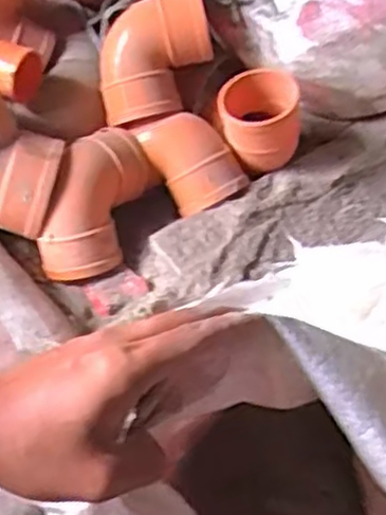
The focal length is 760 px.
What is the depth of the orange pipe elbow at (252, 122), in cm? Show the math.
Opposite edges: (258, 68), (258, 175)
True size ≈ 12.5 cm
Apparent size = 175 - 68 = 107 px
Distance = focal length * true size / apparent size = 760 * 12.5 / 107 = 88.8 cm
